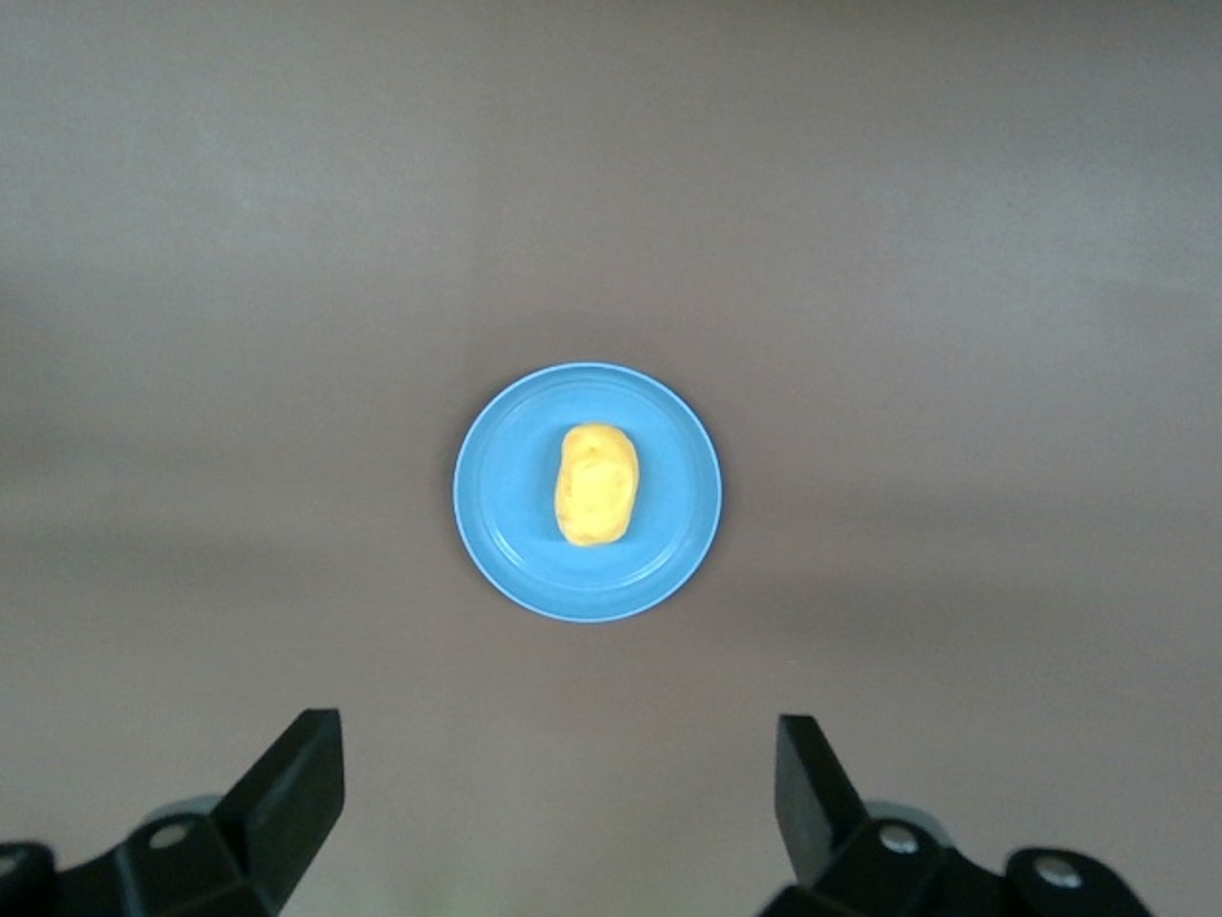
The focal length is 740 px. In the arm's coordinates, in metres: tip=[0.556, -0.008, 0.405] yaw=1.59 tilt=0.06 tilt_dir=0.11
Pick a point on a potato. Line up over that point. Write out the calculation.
Potato: pixel (600, 472)
Spot straight below the gripper: (592, 457)
Error right in the picture ≈ 0.005 m
Error up in the picture ≈ -0.010 m
Picture right, in the arm's axes = (cos(yaw), sin(yaw)) = (cos(1.59), sin(1.59)) = (-0.019, 1.000)
Picture up, in the arm's axes = (-sin(yaw), cos(yaw)) = (-1.000, -0.019)
Move = error right × picture right + error up × picture up = 0.005 × (-0.019, 1.000) + (-0.010) × (-1.000, -0.019) = (0.010, 0.005) m
Target = tip + move = (0.556, -0.008) + (0.010, 0.005) = (0.566, -0.003) m
Length of the move = √(0.010² + 0.005²) = 0.011 m
Lined up to begin with (within 0.02 m)? 0.011 < 0.02, so yes
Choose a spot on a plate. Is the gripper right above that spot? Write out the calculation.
Plate: pixel (506, 469)
Spot straight below the gripper: (592, 457)
Error right in the picture ≈ -0.066 m
Error up in the picture ≈ -0.015 m
Picture right, in the arm's axes = (cos(yaw), sin(yaw)) = (cos(1.59), sin(1.59)) = (-0.019, 1.000)
Picture up, in the arm's axes = (-sin(yaw), cos(yaw)) = (-1.000, -0.019)
Move = error right × picture right + error up × picture up = -0.066 × (-0.019, 1.000) + (-0.015) × (-1.000, -0.019) = (0.016, -0.066) m
Target = tip + move = (0.556, -0.008) + (0.016, -0.066) = (0.572, -0.074) m
Length of the move = √(0.016² + (-0.066)²) = 0.068 m
Lined up (within 0.02 m)? 0.068 ≥ 0.02, so no
